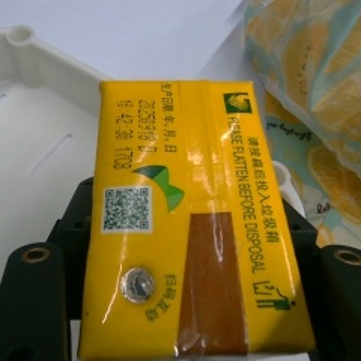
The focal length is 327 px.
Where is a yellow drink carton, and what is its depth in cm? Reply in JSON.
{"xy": [193, 218], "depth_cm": 7.4}
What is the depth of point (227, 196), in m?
0.077
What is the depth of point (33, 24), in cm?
25.4
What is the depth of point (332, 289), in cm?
6.3
